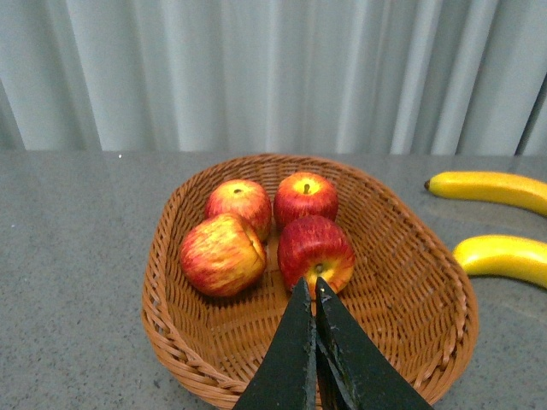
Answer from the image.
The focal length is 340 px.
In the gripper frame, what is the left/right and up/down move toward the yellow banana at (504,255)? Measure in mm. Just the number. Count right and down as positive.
(220, 136)

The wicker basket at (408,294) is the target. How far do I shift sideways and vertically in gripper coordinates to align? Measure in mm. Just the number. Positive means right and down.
(104, 133)

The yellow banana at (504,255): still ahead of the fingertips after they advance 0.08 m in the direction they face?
yes

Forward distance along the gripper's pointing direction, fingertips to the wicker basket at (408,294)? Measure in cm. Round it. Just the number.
13

